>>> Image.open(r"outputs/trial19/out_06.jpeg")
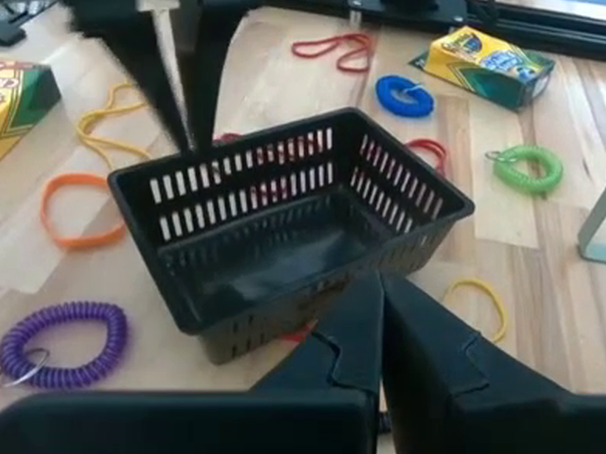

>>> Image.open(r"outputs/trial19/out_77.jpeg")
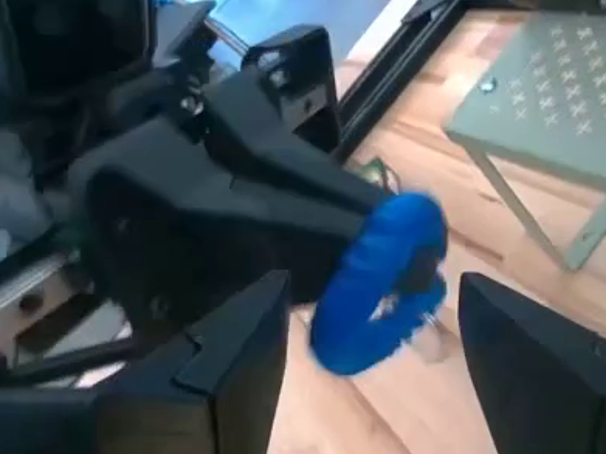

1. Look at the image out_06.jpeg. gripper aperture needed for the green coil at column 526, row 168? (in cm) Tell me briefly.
Best guess: 5.1 cm.
